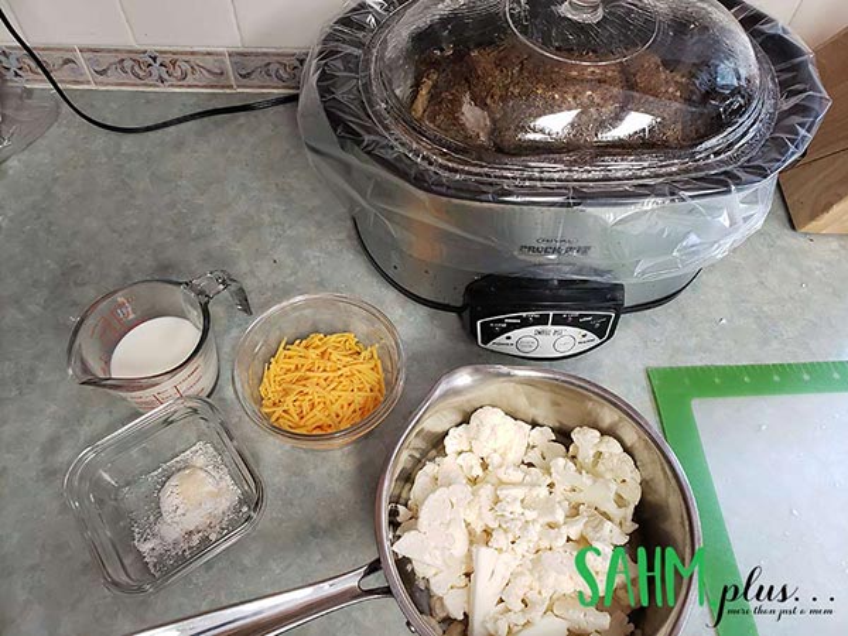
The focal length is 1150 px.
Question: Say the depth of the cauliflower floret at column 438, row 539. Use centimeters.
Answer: 74.5

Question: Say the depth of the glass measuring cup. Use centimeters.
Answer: 86.2

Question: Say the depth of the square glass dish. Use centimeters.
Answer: 82.2

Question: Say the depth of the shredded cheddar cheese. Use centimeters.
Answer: 83.5

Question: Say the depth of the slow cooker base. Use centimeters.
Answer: 86.8

